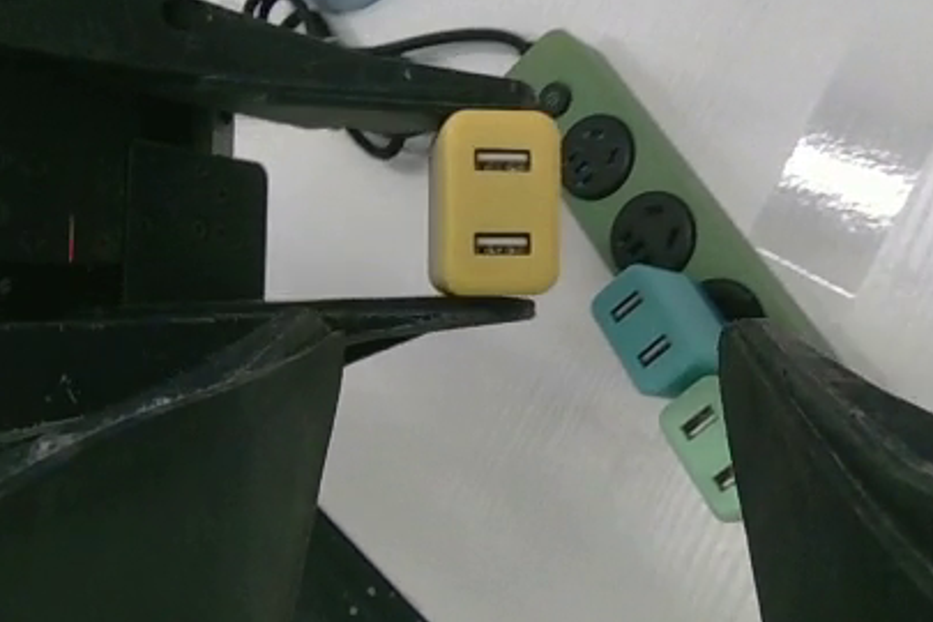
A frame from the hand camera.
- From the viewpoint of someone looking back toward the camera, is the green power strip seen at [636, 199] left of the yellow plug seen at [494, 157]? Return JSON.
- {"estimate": "yes"}
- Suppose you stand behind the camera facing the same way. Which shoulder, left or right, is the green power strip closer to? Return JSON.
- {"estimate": "right"}
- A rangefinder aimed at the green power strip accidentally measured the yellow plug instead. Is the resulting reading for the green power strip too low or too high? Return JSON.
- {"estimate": "too low"}
